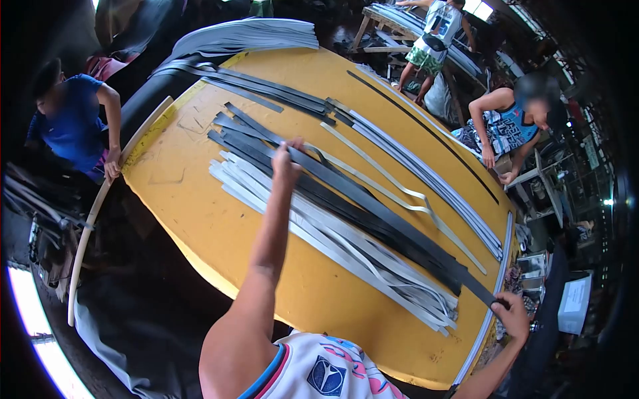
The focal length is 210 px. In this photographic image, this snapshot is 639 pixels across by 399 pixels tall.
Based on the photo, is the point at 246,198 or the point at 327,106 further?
the point at 327,106

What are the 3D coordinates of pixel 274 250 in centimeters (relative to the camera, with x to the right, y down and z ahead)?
(-9.0, 8.5, 42.8)

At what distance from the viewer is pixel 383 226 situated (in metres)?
0.692

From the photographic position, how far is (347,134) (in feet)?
2.548

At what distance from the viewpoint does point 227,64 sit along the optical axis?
74.5 centimetres

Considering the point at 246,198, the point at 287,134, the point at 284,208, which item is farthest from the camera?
the point at 287,134

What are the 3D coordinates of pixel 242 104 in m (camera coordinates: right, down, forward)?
(-0.299, -0.436, 0.719)

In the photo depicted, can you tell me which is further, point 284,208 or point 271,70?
point 271,70

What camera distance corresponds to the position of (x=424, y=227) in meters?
0.720

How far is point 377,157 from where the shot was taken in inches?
30.34

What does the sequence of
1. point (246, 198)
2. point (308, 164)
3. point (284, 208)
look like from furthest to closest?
point (246, 198) → point (308, 164) → point (284, 208)

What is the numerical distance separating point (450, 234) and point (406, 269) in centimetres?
29.5

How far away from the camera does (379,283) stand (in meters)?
0.621

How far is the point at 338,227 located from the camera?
0.652 meters

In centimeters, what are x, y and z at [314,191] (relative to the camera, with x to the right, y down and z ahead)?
(-0.5, -6.6, 69.1)

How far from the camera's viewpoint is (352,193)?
480 millimetres

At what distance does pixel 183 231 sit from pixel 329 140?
0.623 meters

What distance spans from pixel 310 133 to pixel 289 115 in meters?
0.120

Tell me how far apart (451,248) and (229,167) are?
905 mm

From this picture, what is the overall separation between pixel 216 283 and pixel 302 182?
45.2 centimetres

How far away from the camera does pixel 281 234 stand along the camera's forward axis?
45.1cm

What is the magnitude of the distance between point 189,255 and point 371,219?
64.0cm

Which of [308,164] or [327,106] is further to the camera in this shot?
[327,106]
